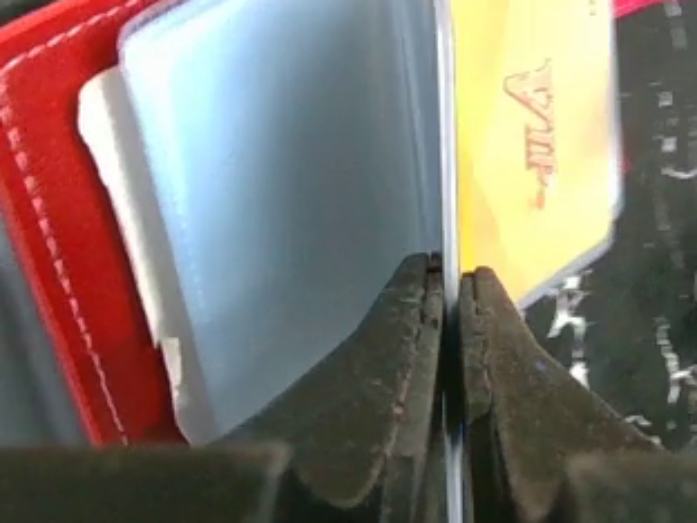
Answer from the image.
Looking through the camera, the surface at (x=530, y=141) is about 0.19 meters away.
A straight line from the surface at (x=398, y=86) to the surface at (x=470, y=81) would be 0.03 meters long.
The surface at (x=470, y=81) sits 0.18 meters from the camera.
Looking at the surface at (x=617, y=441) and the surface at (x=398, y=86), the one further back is the surface at (x=398, y=86).
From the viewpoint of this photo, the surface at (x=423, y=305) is 0.12 meters away.
